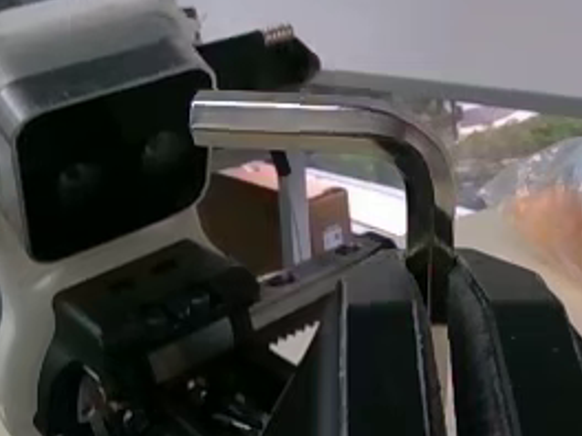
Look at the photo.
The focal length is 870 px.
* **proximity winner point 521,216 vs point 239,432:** point 239,432
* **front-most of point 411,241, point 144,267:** point 411,241
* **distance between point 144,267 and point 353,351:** 113 mm
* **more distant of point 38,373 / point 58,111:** point 38,373
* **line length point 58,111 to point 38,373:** 57 mm
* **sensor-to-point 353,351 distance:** 72 mm
